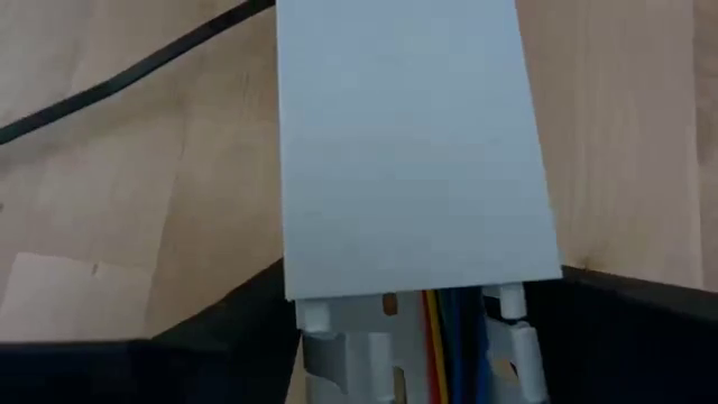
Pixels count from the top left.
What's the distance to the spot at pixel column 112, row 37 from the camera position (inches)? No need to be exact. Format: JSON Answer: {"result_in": 5}
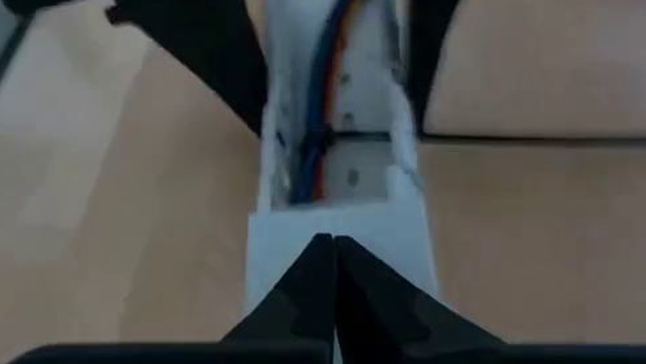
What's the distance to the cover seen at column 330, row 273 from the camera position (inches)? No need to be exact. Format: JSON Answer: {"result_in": 3}
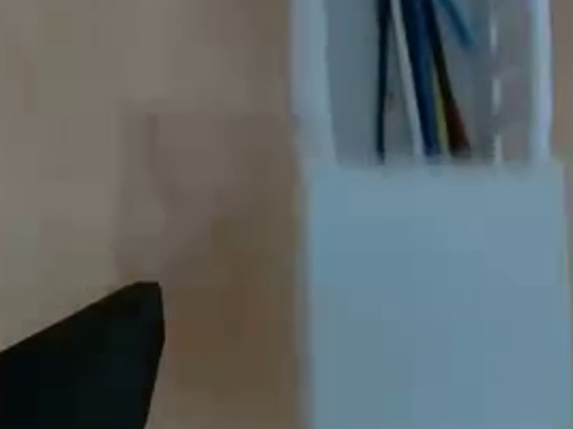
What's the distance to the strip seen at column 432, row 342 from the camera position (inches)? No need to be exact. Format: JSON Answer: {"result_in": 6}
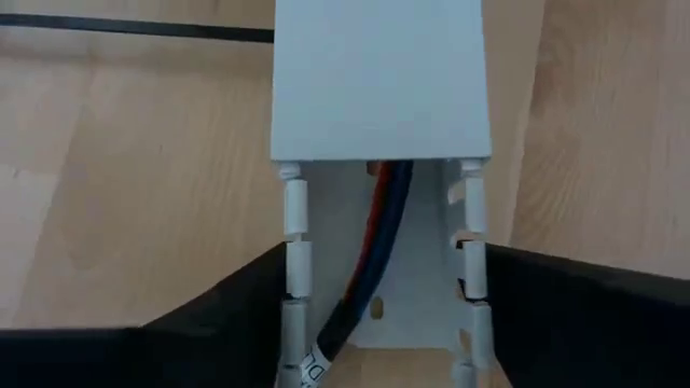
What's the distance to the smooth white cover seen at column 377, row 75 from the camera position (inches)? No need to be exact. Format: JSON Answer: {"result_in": 3}
